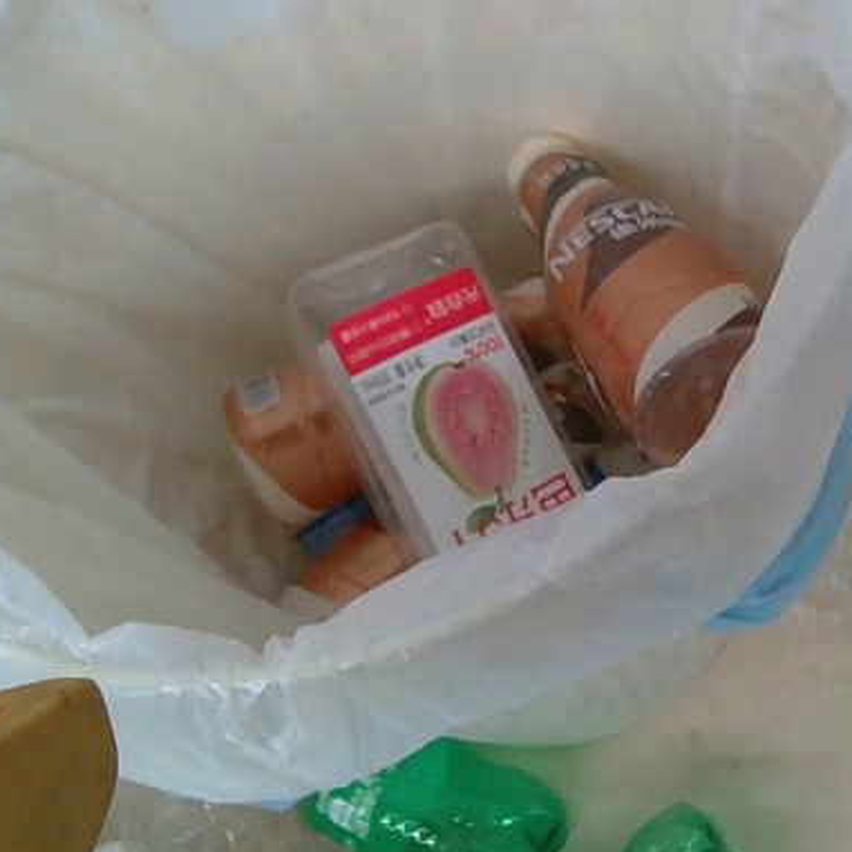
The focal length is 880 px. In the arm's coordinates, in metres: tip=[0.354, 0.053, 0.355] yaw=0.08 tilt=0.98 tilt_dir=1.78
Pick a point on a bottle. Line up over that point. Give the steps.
Bottle: at (660, 316)
Spot straight below the gripper: (690, 843)
Error right in the image: about 0.011 m (measured in the arm's xy plane; from this camera angle, the point appears left of the landing spot)
Error up in the image: about 0.125 m
Image right, in the arm's axes = (cos(yaw), sin(yaw)) = (cos(0.08), sin(0.08)) = (0.997, 0.080)
Image up, in the arm's axes = (-sin(yaw), cos(yaw)) = (-0.080, 0.997)
Move = error right * image right + error up * image up = 0.011 * (0.997, 0.080) + 0.125 * (-0.080, 0.997) = (0.001, 0.126) m
Goal = tip + move = (0.354, 0.053) + (0.001, 0.126) = (0.355, 0.179) m
Length of the move = sqrt(0.001^2 + 0.126^2) = 0.126 m
Already lined up (within 0.02 m)? 0.126 >= 0.02, so no
